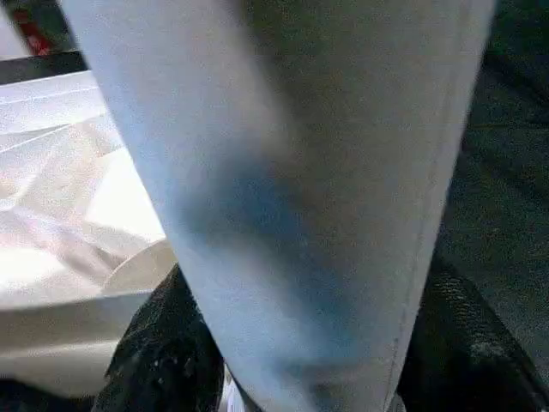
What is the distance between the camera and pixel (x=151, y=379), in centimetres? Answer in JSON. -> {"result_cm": 6.1}
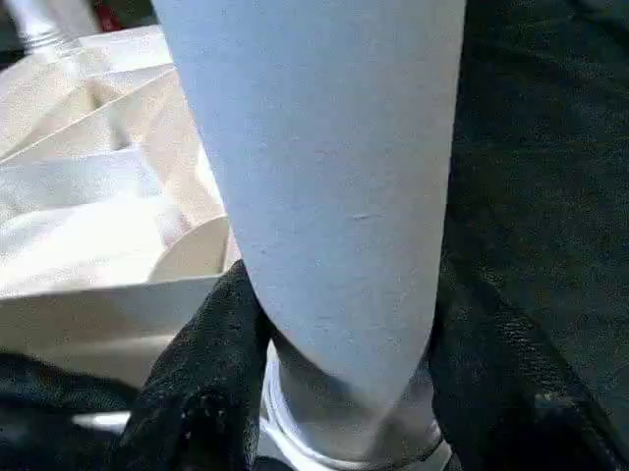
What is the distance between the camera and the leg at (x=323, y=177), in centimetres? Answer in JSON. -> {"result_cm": 5.8}
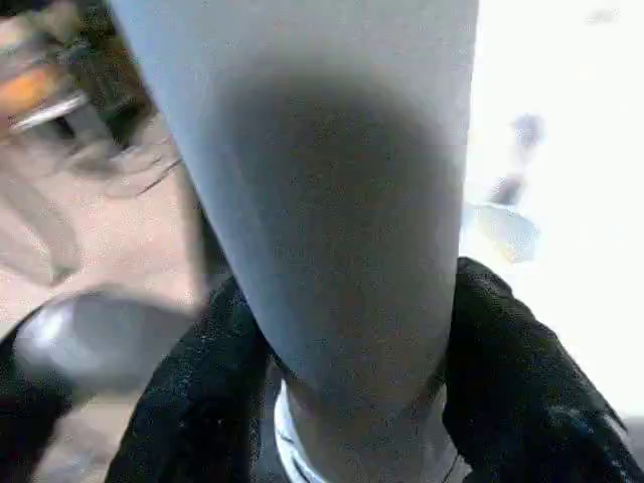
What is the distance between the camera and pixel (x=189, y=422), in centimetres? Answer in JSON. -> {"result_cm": 6.1}
